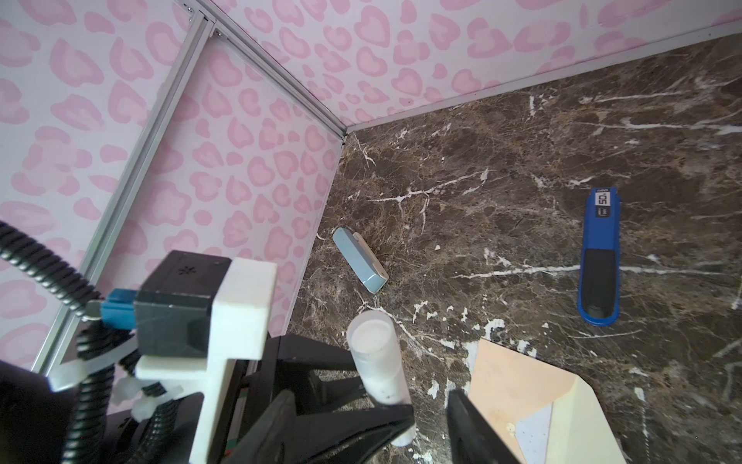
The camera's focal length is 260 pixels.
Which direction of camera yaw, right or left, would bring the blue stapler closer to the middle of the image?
right
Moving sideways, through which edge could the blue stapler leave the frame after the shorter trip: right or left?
right
